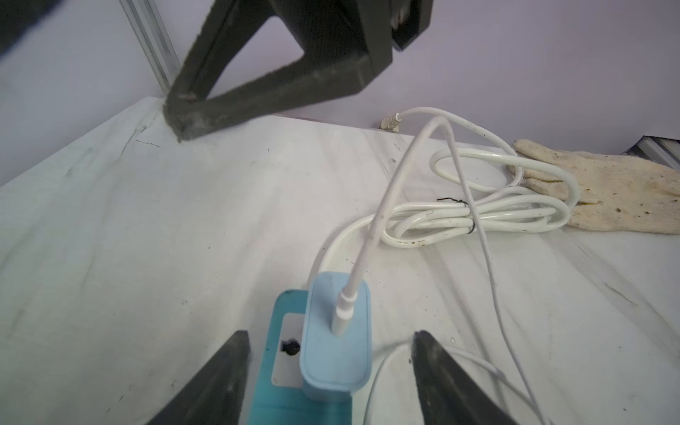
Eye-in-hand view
Where does the glove at (606,191) sit laterally compared with the fingertips? Report lengths in centimetres.
29.7 cm right
gripper has to go right for the light-blue power strip at (265,401)?
nope
sideways move needed to align with the light-blue block at (333,364)? Report lengths in centimetres.
0.1 cm left
Report the light-blue block at (333,364)'s offset above or below the gripper's aim line in the gripper frame. Report lengths in centimetres.
0.3 cm down
How far is it, along the gripper's heading, from the fingertips to the glove at (606,191)? Report lengths in centimetres.
approximately 17.8 cm
